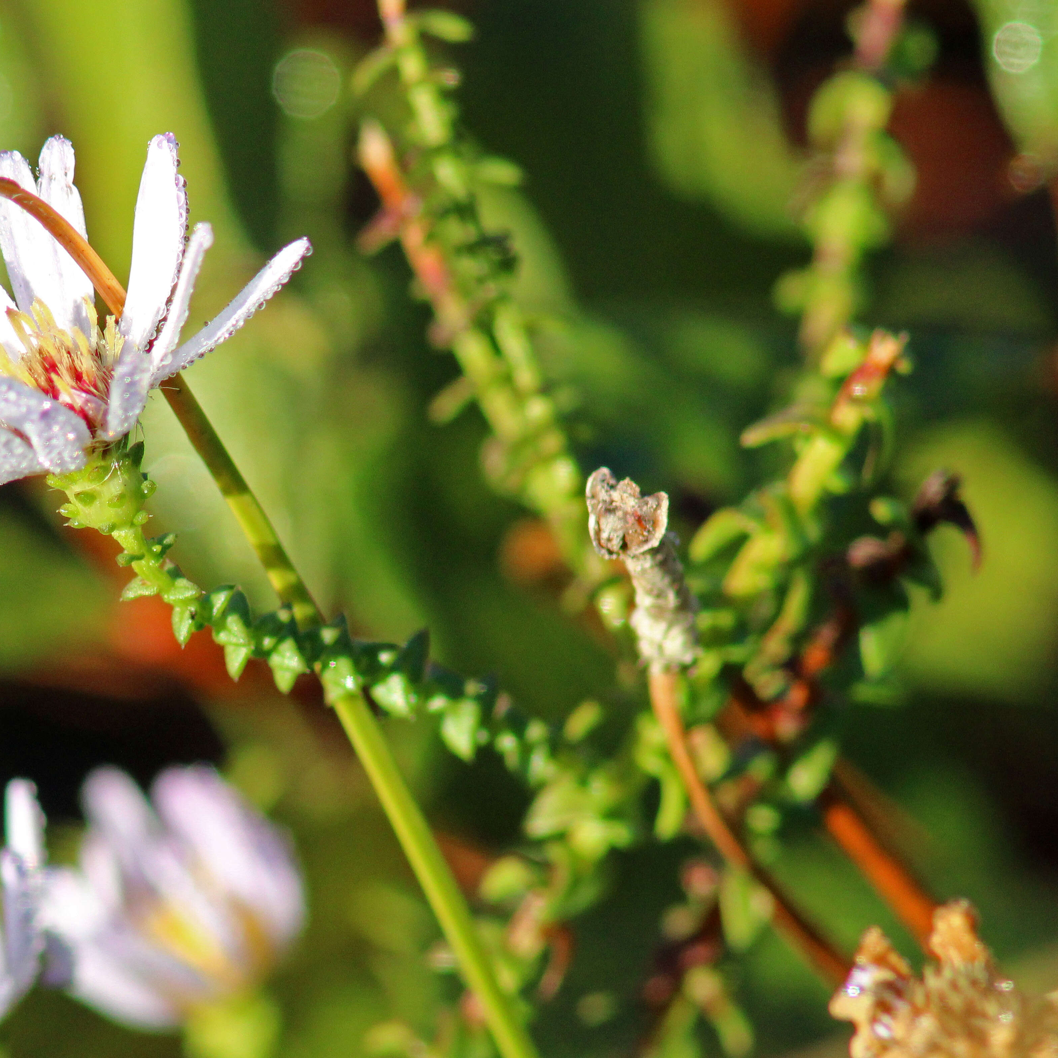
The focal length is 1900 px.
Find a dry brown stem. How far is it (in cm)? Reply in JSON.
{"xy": [731, 840], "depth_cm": 7.0}
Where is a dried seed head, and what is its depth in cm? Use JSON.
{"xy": [645, 568], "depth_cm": 5.6}
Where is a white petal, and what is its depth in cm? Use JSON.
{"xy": [154, 242], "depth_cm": 6.0}
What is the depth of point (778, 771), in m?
0.072
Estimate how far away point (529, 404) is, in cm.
7.1
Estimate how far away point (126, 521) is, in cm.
5.6
